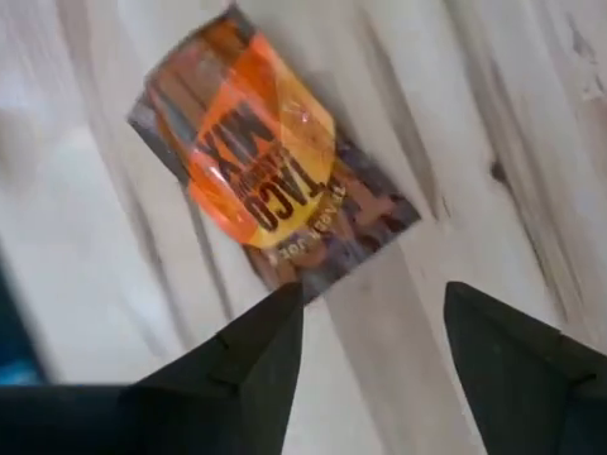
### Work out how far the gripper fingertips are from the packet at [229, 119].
Something like 0.104 meters.

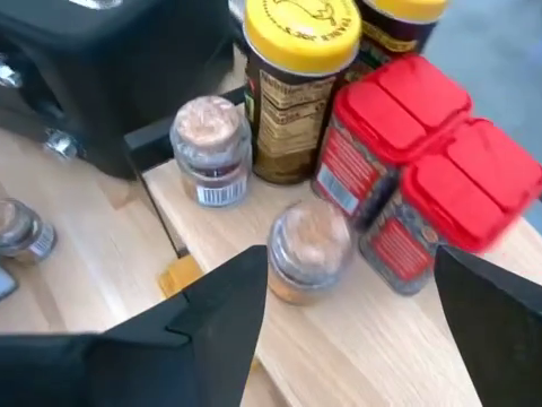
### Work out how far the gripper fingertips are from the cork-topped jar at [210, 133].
Something like 0.103 meters.

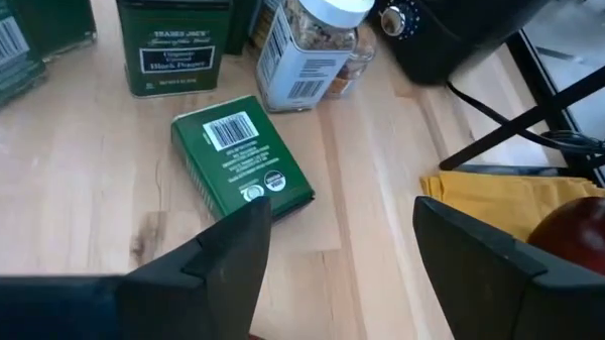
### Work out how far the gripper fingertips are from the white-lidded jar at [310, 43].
Something like 0.121 meters.

